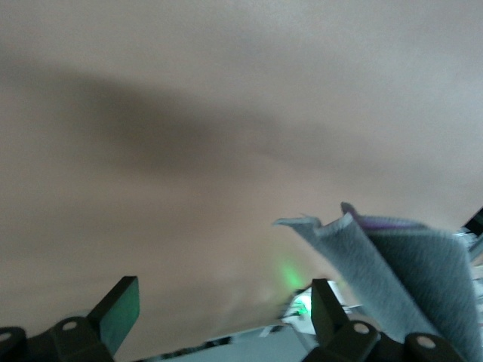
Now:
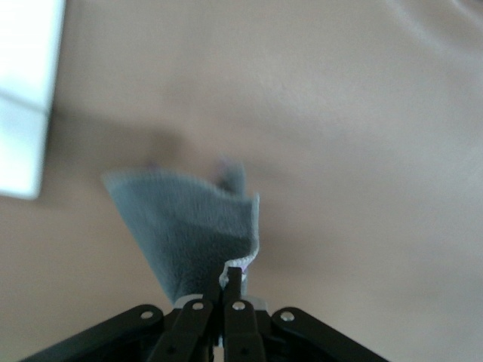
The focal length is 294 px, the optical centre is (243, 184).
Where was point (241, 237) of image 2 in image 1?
moved
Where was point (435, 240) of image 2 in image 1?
[384, 116]
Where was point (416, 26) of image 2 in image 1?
out of view
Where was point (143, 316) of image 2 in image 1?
on the gripper
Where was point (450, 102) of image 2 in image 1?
out of view
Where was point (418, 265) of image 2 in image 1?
[366, 144]
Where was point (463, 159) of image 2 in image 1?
[420, 12]
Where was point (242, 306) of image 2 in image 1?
on the gripper
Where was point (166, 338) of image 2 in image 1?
on the gripper
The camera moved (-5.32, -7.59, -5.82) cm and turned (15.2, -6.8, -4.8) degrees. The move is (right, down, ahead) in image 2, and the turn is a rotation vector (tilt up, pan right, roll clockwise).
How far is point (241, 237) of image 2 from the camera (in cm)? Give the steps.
Same point in image 1: it moved, so can't triangulate
Estimated depth: about 18.3 cm
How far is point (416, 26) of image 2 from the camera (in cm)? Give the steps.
Same point in image 1: out of view, so can't triangulate
Estimated depth: about 40.6 cm
